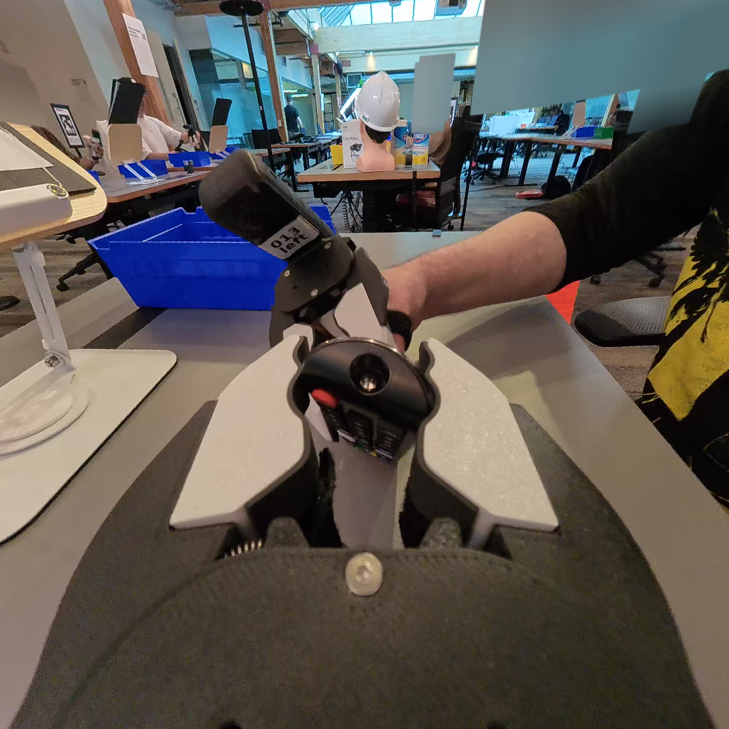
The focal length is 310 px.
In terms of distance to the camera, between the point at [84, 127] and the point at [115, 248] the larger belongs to the point at [84, 127].
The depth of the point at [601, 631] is five centimetres.
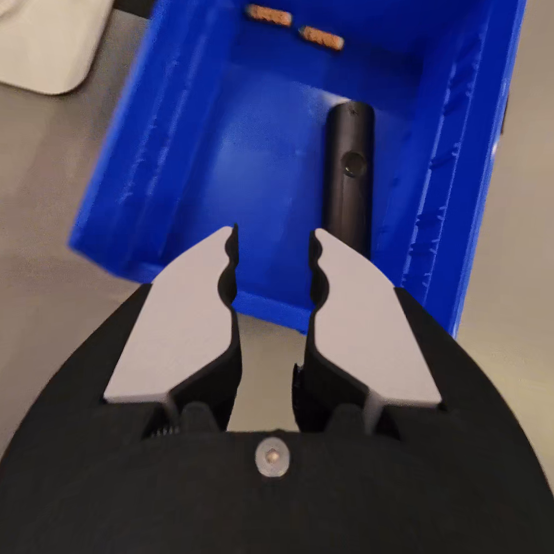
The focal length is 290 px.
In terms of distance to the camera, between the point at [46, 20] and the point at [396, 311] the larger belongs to the point at [46, 20].
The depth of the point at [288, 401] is twenty-six centimetres.
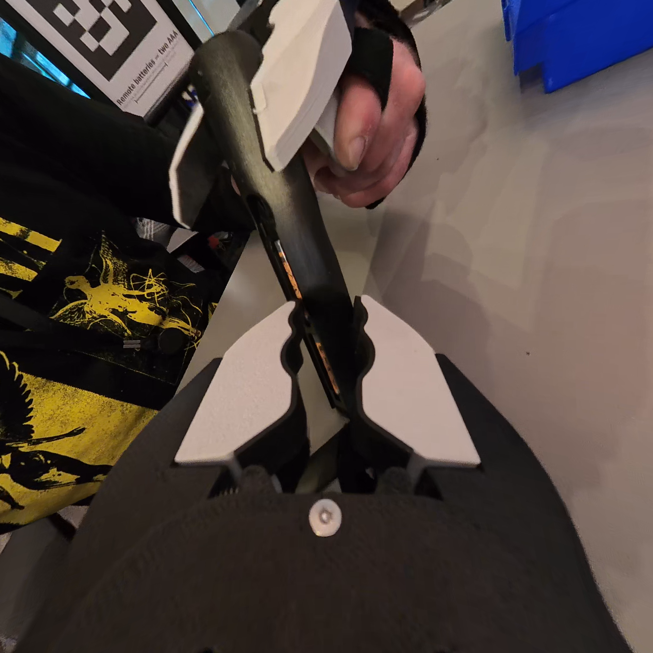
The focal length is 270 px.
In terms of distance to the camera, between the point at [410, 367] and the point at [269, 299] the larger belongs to the point at [269, 299].
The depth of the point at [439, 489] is six centimetres.
